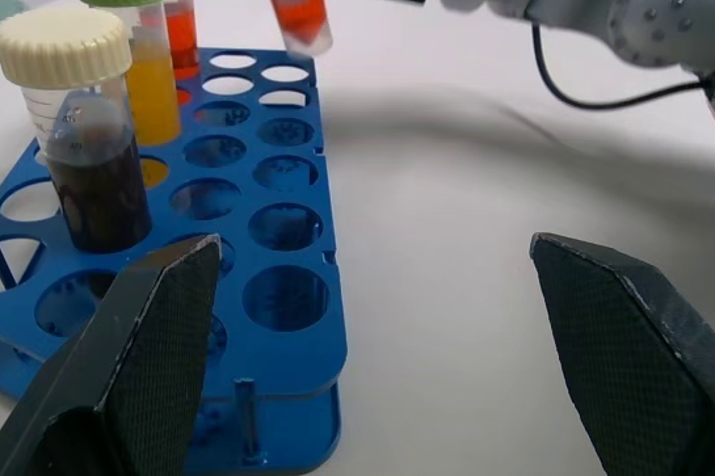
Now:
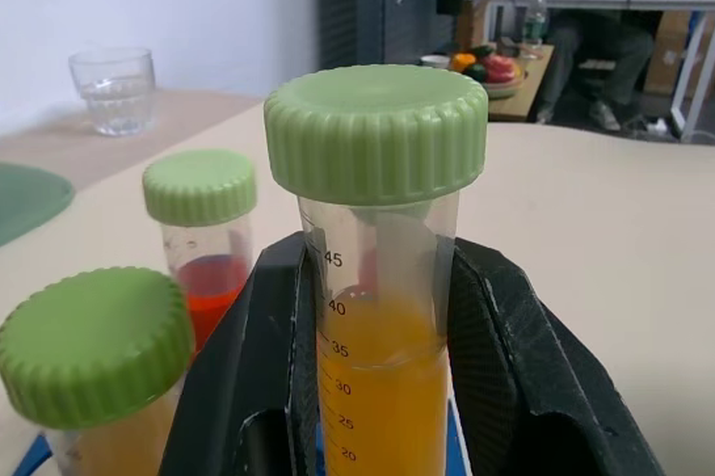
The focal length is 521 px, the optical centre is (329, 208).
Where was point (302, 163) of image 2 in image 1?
moved
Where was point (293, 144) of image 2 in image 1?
moved
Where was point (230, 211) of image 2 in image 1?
out of view
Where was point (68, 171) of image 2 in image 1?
out of view
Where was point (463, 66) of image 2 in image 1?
out of view
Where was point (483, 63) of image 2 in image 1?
out of view
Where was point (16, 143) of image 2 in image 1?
out of view
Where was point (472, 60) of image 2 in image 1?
out of view
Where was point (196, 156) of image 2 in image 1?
out of view
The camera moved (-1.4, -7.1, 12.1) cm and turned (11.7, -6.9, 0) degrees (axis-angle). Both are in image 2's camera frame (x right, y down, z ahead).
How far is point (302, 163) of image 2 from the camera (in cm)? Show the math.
In image 1: it moved, so can't triangulate
Estimated depth: about 7.0 cm
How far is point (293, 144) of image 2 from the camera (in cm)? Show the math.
In image 1: it moved, so can't triangulate
Estimated depth: about 7.0 cm
